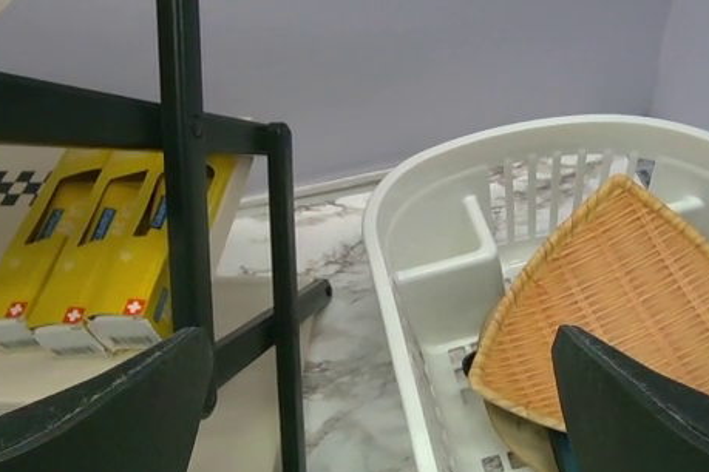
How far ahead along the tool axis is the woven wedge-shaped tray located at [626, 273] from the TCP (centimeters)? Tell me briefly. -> Looks like 24 cm.
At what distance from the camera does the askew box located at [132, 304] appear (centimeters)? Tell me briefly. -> The depth is 32 cm.
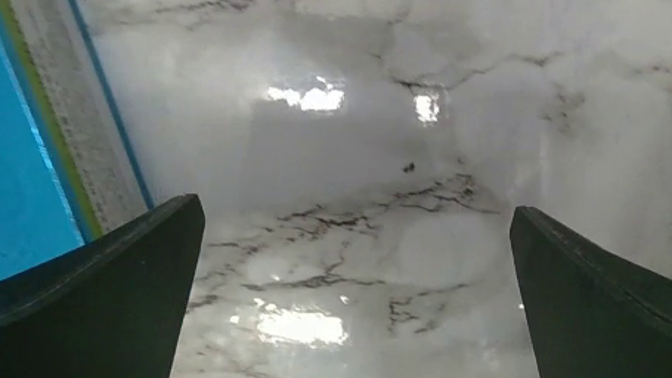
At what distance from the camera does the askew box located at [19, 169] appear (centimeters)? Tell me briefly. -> The depth is 15 cm.
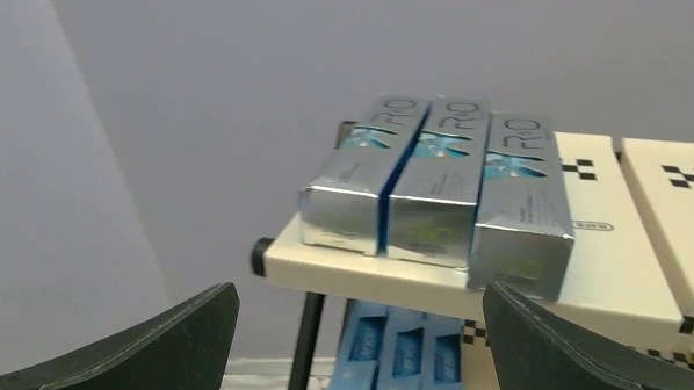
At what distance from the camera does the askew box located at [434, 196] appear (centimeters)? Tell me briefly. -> The depth is 25 cm.
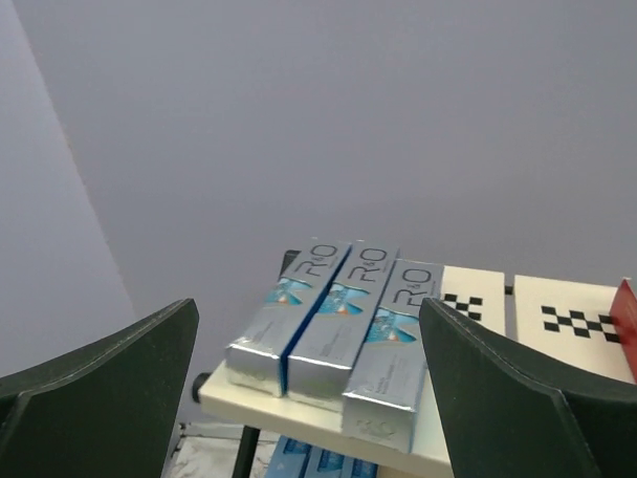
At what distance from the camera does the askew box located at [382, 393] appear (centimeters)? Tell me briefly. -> The depth is 26 cm.
